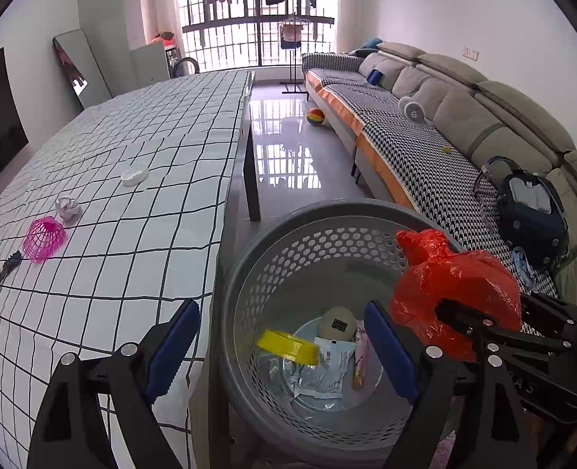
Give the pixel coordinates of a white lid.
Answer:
[135, 174]

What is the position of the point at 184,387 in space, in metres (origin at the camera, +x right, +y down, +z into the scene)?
(-0.061, 0.090, 0.110)

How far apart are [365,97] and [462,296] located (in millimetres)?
1676

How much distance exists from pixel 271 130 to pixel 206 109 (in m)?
1.720

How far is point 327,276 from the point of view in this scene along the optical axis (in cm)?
33.9

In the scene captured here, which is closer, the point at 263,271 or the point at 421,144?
the point at 263,271

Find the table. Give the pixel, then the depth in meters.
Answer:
[118,195], 0.242 meters

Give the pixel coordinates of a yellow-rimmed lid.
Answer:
(287,345)

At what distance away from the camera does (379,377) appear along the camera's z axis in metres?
0.335

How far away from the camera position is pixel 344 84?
163.3 cm

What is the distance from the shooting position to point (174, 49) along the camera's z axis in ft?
7.599

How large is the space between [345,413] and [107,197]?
0.482 m

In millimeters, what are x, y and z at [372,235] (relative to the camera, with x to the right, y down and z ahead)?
(105, 1, 283)

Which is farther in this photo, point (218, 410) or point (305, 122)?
point (305, 122)

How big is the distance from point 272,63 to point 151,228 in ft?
12.981

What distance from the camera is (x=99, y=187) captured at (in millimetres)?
258

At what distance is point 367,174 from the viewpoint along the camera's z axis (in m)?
1.190

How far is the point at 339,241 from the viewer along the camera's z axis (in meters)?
0.296

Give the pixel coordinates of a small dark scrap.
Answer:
[9,266]

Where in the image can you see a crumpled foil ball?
[68,207]

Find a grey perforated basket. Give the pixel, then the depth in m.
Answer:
(313, 219), 0.261 m

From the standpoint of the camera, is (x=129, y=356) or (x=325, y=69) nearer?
(x=129, y=356)

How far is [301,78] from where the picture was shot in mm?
3134
